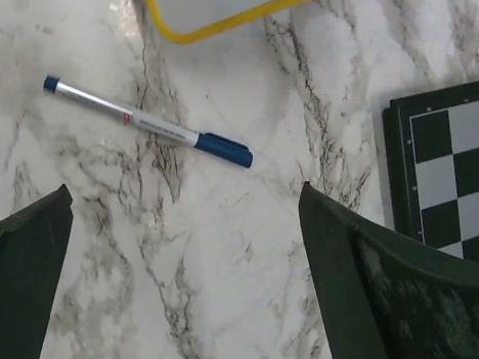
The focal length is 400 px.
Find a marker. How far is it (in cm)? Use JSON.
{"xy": [221, 147], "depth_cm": 26.6}
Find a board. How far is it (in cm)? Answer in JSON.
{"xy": [455, 139], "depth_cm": 30.7}
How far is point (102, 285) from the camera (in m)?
0.264
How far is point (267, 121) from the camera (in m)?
0.285
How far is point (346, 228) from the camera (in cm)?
10.2
